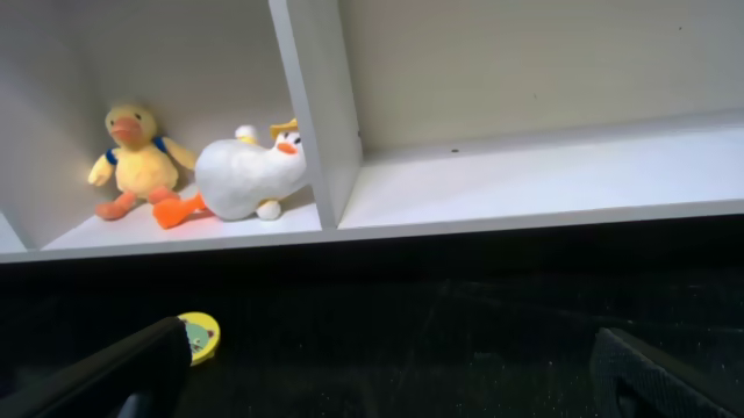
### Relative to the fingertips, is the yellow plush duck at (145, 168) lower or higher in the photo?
higher

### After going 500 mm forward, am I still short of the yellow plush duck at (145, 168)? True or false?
false

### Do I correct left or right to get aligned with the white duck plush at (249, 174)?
left

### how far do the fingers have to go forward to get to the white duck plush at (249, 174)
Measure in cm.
around 24.3 cm

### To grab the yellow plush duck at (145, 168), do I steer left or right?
left

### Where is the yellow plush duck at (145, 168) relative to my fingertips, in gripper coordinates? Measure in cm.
left: 25.9 cm, down: 8.5 cm, forward: 32.0 cm

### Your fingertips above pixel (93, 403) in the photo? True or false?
true

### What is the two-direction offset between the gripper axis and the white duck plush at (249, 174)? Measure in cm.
left: 11.4 cm, down: 5.9 cm

